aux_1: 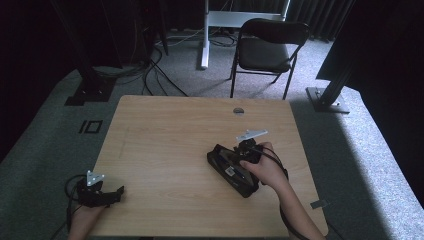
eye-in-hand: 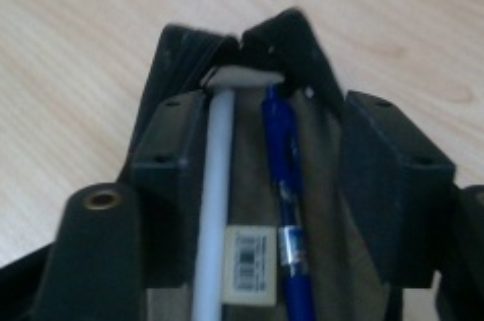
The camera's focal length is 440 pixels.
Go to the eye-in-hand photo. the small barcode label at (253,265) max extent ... 0.03 meters
